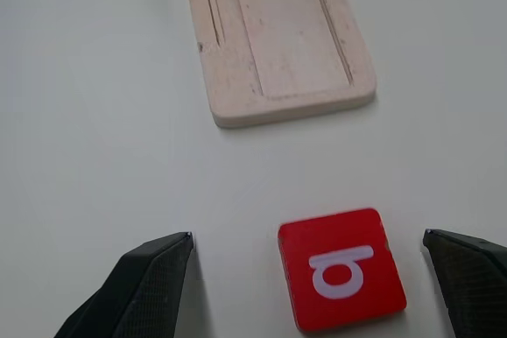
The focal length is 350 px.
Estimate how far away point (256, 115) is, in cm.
12.4
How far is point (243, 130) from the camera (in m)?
0.13
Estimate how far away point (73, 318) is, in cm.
6.1
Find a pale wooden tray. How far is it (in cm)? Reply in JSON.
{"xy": [281, 59], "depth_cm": 13.2}
